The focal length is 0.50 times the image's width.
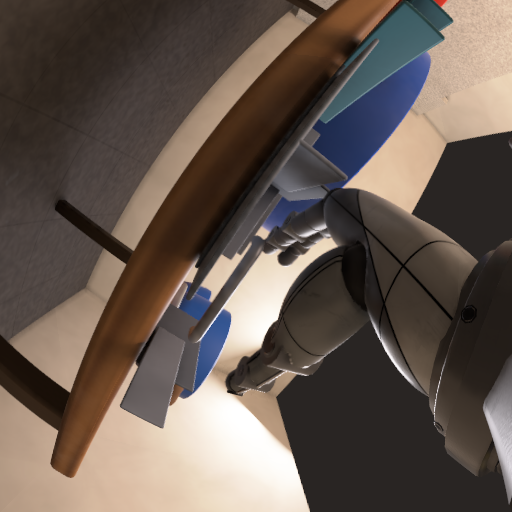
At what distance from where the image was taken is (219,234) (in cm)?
17.5

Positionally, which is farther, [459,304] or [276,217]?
[276,217]

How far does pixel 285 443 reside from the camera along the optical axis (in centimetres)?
179.2

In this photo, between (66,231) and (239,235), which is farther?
(66,231)

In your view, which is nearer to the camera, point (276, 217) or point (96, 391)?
point (96, 391)

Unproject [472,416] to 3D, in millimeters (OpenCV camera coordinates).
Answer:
(40, 30, 29)

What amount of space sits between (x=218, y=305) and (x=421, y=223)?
0.12 m

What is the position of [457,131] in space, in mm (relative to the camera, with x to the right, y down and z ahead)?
(2090, -1291, 1884)

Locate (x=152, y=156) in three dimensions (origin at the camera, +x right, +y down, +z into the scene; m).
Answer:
(-0.803, -0.772, 1.794)

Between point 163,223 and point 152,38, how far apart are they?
1135 millimetres

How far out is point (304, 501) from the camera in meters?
1.21

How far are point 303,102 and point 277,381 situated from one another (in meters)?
2.65

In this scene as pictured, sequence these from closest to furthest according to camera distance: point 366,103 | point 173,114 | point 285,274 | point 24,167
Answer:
point 366,103 → point 24,167 → point 173,114 → point 285,274

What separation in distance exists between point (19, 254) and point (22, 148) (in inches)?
21.28

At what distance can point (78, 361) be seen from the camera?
1290mm

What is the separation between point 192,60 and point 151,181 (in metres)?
1.03

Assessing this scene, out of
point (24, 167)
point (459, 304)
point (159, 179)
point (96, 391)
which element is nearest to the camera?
point (459, 304)

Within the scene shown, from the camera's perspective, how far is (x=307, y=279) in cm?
9.2

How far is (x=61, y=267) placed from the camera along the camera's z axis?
1348 mm

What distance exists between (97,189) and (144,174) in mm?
652

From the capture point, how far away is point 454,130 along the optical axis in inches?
75.13

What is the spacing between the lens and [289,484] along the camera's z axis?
1.33 meters

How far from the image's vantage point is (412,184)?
2.20m
